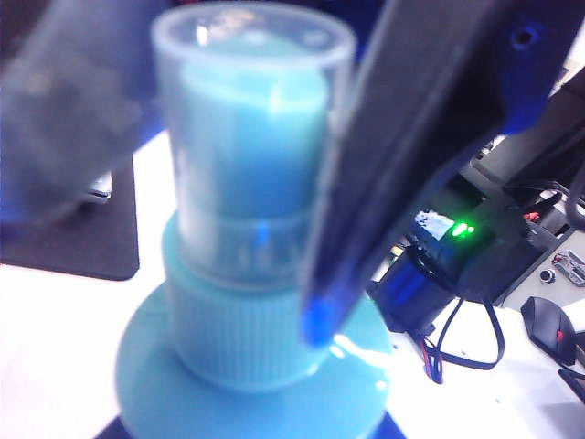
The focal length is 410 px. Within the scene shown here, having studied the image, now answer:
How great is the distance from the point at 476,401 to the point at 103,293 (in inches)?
12.03

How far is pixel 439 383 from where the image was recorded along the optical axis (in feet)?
1.124

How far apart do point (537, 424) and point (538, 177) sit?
0.744 feet

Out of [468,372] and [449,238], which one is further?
[468,372]

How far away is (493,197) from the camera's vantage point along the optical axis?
303mm

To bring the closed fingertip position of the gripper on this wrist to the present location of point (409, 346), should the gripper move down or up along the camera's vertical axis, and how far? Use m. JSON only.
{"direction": "down", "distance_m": 0.072}

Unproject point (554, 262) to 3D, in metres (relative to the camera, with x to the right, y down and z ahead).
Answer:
(1.368, 0.228, 2.246)

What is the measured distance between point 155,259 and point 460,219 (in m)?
0.221

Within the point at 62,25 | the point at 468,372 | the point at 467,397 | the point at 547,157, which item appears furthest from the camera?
the point at 468,372

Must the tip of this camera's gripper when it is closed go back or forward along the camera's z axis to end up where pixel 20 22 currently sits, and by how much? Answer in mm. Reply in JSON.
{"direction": "back", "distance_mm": 45}

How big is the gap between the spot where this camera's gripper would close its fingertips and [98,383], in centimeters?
13.6

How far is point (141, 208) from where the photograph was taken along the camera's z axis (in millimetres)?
316

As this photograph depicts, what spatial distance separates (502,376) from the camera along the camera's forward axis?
1.343 feet

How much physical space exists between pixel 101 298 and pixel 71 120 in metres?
0.199

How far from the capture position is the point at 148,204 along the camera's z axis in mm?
327

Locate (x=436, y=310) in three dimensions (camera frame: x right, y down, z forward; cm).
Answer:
(11.9, 7.9, 36.4)

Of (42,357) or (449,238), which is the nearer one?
(42,357)

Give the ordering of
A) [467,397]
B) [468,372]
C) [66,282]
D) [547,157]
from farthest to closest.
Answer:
[468,372] → [467,397] → [547,157] → [66,282]

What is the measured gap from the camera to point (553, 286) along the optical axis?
7.234ft

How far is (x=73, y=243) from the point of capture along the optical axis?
25.0cm

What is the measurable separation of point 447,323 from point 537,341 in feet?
0.586

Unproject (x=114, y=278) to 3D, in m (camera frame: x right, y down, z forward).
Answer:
(-0.110, 0.034, 0.248)

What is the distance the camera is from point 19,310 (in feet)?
0.664

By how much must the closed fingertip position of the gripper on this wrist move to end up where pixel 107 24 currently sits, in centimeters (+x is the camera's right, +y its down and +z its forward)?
(-2.2, -7.0, -2.7)

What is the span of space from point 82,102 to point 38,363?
172 mm

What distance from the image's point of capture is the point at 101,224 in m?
0.276

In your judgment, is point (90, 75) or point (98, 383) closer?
point (90, 75)
